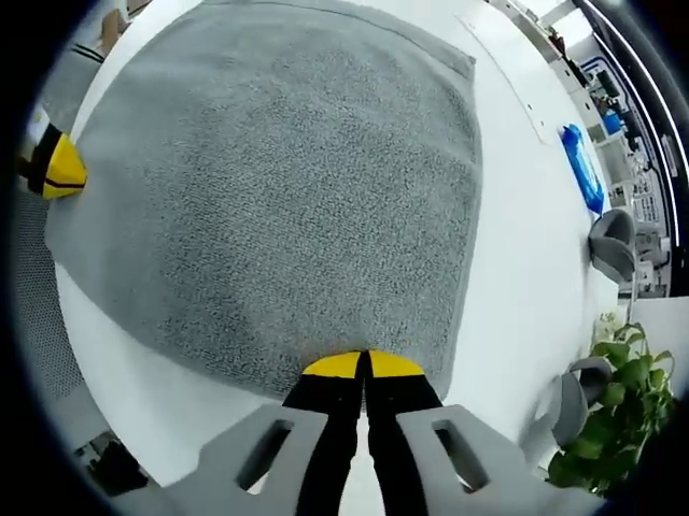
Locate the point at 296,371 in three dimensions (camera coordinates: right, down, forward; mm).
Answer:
(-33, 66, 108)

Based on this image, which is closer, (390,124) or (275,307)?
(275,307)

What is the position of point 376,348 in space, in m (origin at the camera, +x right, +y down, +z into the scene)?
(0.011, 0.056, 0.121)

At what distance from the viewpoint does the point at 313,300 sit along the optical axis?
0.116m

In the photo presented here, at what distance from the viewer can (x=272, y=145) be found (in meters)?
0.113

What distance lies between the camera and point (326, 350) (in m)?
0.114

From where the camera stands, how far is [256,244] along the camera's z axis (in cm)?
11.1

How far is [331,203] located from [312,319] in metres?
0.064

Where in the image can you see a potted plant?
[603, 419]

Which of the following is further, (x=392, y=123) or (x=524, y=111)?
(x=524, y=111)

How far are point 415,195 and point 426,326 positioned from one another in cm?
8.2

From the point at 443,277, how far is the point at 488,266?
0.046 metres

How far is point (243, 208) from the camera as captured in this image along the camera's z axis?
0.359ft

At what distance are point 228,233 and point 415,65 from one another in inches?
7.79

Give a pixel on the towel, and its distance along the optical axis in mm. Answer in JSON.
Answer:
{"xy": [300, 182], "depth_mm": 118}

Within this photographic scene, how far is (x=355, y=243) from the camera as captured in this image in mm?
125

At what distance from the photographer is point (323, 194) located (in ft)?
0.399

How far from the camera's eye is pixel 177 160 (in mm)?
96

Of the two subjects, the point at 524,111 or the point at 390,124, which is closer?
the point at 390,124

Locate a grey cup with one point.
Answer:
(612, 238)
